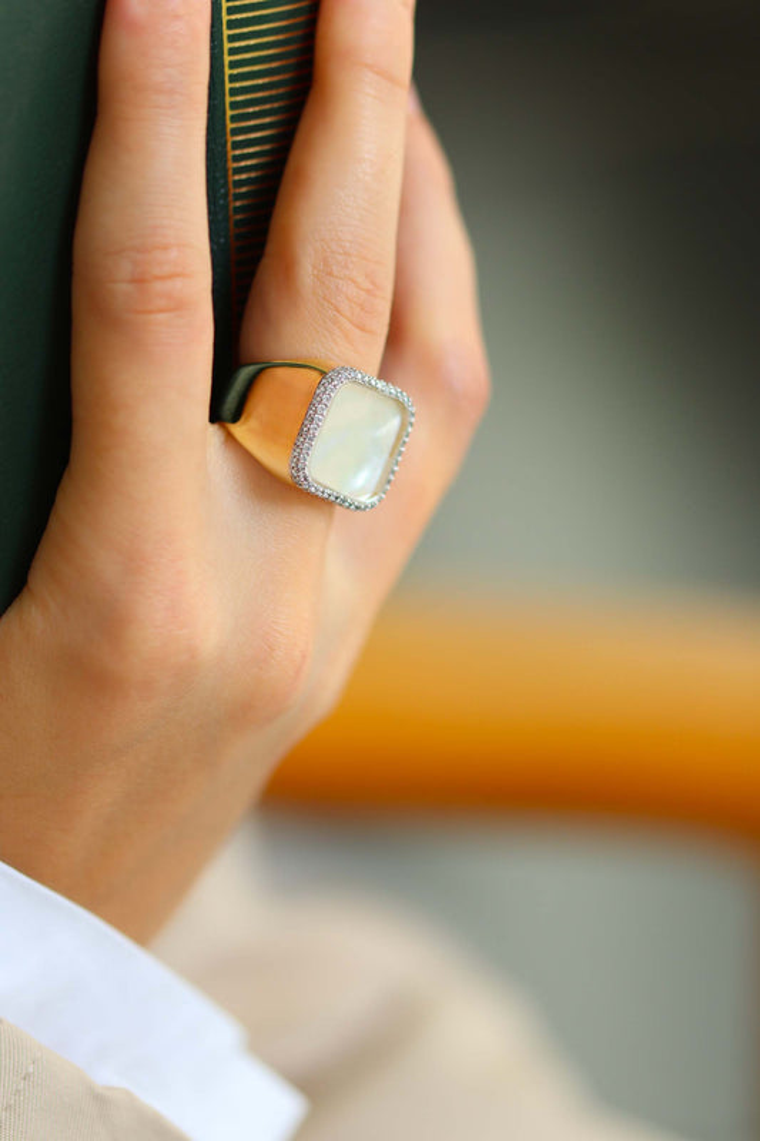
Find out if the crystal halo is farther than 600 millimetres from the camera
no

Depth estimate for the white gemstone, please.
240 millimetres

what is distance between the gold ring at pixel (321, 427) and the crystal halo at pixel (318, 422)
1 millimetre

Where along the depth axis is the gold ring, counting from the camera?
232 millimetres

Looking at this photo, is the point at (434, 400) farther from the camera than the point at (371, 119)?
yes

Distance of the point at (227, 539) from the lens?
242 millimetres

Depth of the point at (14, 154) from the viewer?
210 millimetres

